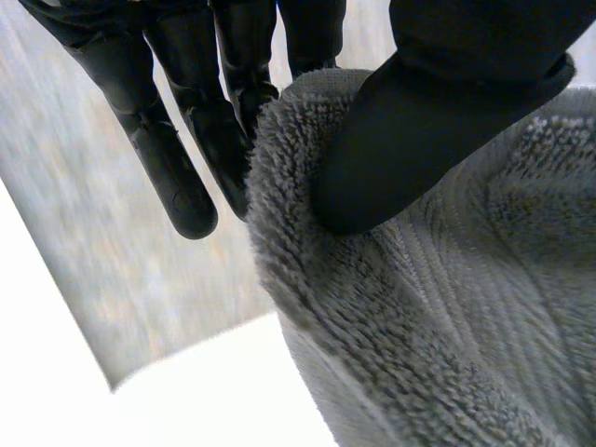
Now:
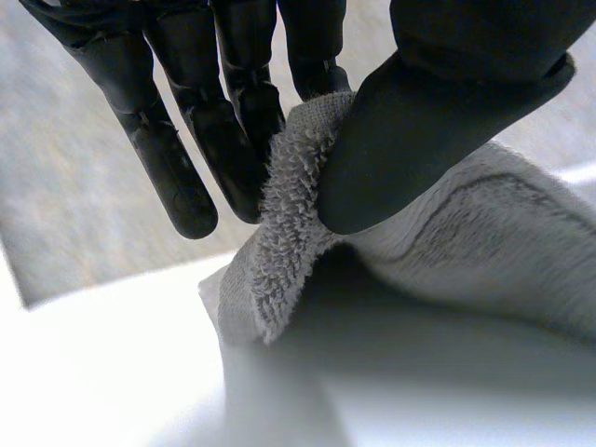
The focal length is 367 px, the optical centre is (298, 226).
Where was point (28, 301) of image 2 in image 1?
[112, 384]
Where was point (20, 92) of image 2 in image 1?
[84, 216]
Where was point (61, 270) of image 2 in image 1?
[135, 353]
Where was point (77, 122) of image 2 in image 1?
[131, 231]
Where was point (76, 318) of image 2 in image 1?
[165, 402]
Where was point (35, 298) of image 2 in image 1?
[117, 380]
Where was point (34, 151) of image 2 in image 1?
[100, 261]
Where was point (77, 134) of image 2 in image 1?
[133, 241]
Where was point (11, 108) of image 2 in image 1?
[78, 230]
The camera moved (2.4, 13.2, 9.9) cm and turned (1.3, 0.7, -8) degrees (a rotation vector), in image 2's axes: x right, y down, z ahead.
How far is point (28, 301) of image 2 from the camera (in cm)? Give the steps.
Same point in image 1: (112, 384)
Lens distortion: small
With the camera's turn undone = (112, 384) rotated by (-1.3, -0.7, 8) degrees = (83, 367)
Shift in y = 367 − 301 = 66 px
Pixels from centre = 367 − 226 = 141 px
Depth = (focal length × move down − pixels from centre × move ahead) ÷ shift = (367 × 13.2 − 141 × 9.9) ÷ 66 = (4844.4 − 1395.9) ÷ 66 = 3448.5 ÷ 66 = 52.2 cm
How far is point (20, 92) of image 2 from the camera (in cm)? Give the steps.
Same point in image 1: (84, 216)
Lens distortion: small
With the camera's turn undone = (84, 216) rotated by (-1.3, -0.7, 8) degrees = (81, 194)
Shift in y = 194 − 92 = 102 px
Pixels from centre = 194 − 226 = -32 px
Depth = (focal length × move down − pixels from centre × move ahead) ÷ shift = (367 × 13.2 − (-32) × 9.9) ÷ 102 = (4844.4 − (-316.8)) ÷ 102 = 5161.2 ÷ 102 = 50.6 cm
